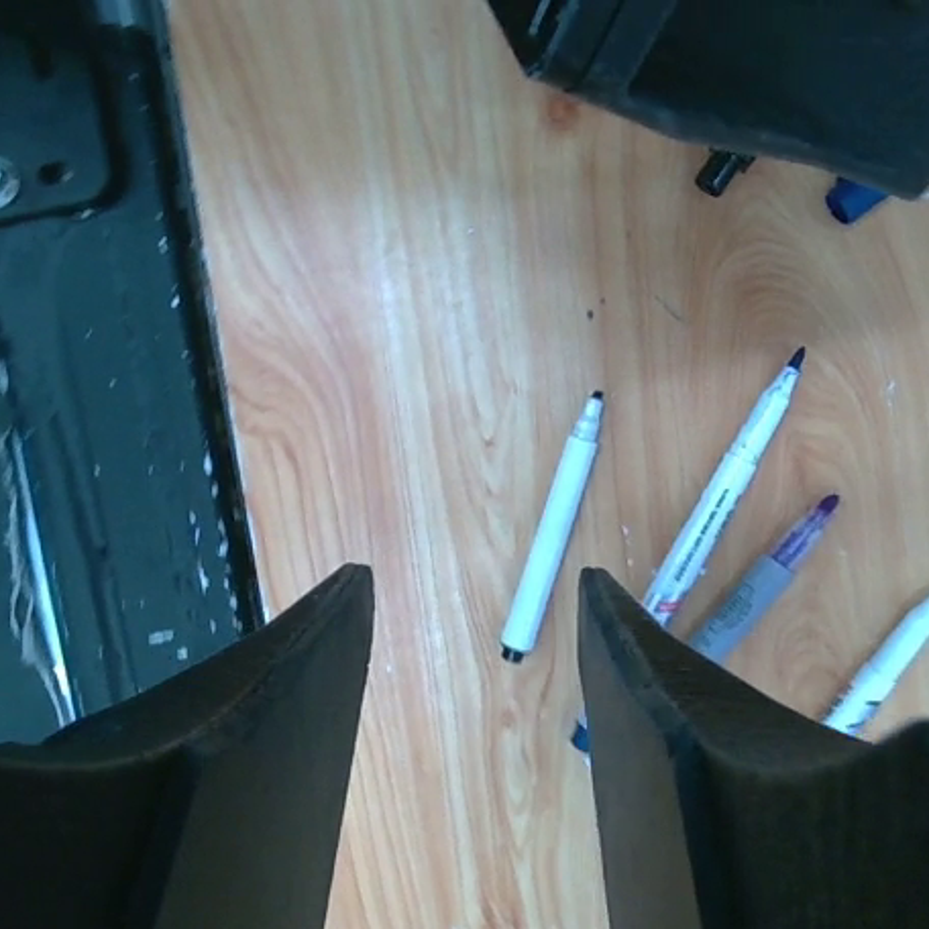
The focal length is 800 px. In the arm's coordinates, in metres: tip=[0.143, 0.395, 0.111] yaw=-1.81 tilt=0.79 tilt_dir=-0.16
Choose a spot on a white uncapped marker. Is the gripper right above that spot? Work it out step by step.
White uncapped marker: at (555, 526)
Going straight down, the gripper lands at: (511, 522)
Offset right in the image ≈ 0.013 m
Offset up in the image ≈ 0.000 m
Image right, in the arm's axes = (cos(yaw), sin(yaw)) = (cos(-1.81), sin(-1.81)) = (-0.237, -0.972)
Image up, in the arm's axes = (-sin(yaw), cos(yaw)) = (0.972, -0.237)
Move = offset right × image right + offset up × image up = 0.013 × (-0.237, -0.972) + 0.000 × (0.972, -0.237) = (-0.003, -0.013) m
New position = tip + move = (0.143, 0.395) + (-0.003, -0.013) = (0.140, 0.382) m
Distance to move = √((-0.003)² + (-0.013)²) = 0.013 m
Lined up (within 0.02 m)? 0.013 < 0.02, so yes
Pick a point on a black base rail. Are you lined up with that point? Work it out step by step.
Black base rail: at (25, 367)
Going straight down, the gripper lands at: (511, 522)
Offset right in the image ≈ -0.156 m
Offset up in the image ≈ 0.049 m
Image right, in the arm's axes = (cos(yaw), sin(yaw)) = (cos(-1.81), sin(-1.81)) = (-0.237, -0.972)
Image up, in the arm's axes = (-sin(yaw), cos(yaw)) = (0.972, -0.237)
Move = offset right × image right + offset up × image up = -0.156 × (-0.237, -0.972) + 0.049 × (0.972, -0.237) = (0.085, 0.140) m
New position = tip + move = (0.143, 0.395) + (0.085, 0.140) = (0.228, 0.535) m
Distance to move = √(0.085² + 0.140²) = 0.164 m
Lined up (within 0.02 m)? 0.164 ≥ 0.02, so no
